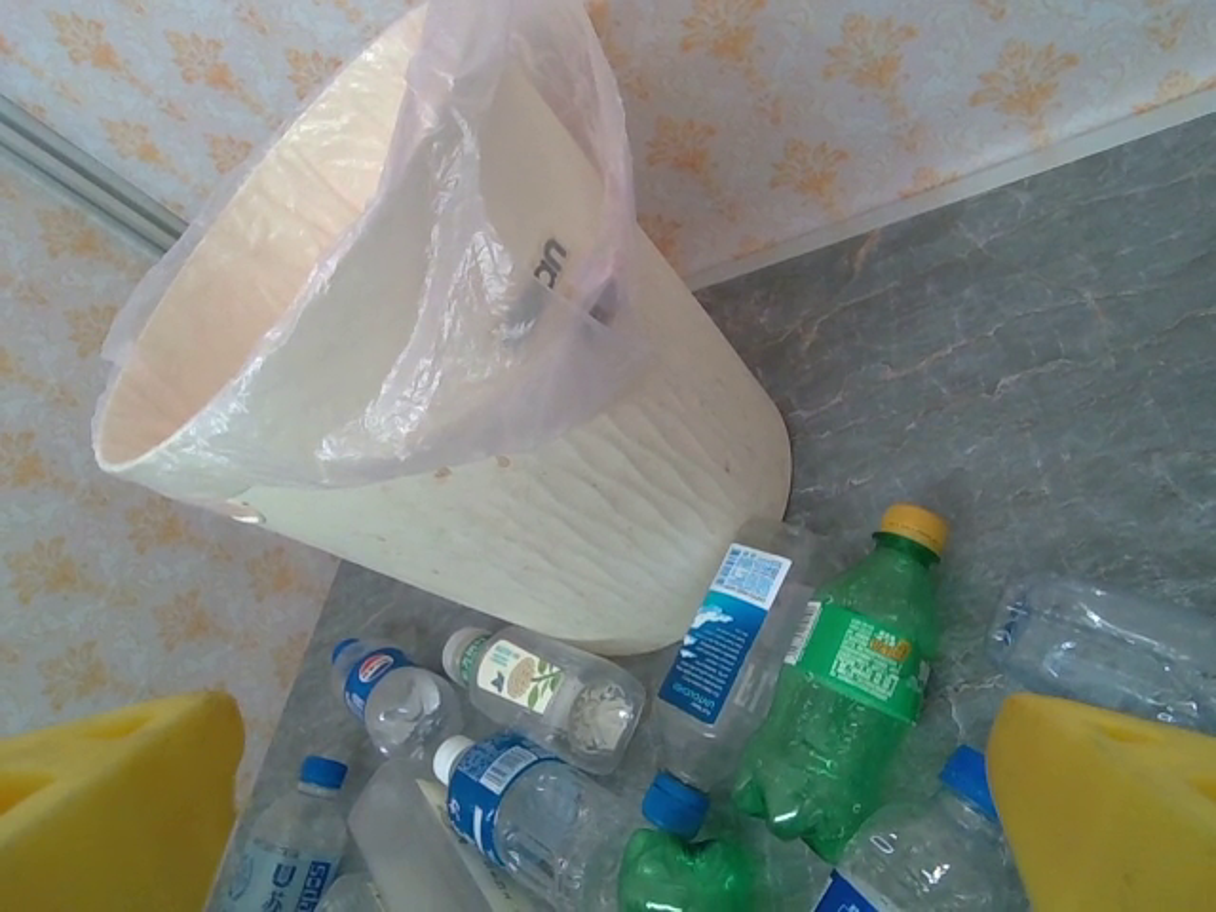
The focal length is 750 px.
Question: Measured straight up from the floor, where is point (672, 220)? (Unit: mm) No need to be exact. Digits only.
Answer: 43

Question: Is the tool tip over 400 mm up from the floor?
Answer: No.

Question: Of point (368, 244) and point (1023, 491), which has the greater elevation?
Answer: point (368, 244)

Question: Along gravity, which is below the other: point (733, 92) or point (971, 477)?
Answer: point (971, 477)

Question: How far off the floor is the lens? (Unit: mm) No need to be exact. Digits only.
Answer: 364

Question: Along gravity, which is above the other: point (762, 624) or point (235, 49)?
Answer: point (235, 49)

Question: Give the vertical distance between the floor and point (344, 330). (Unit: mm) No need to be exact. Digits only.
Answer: 285

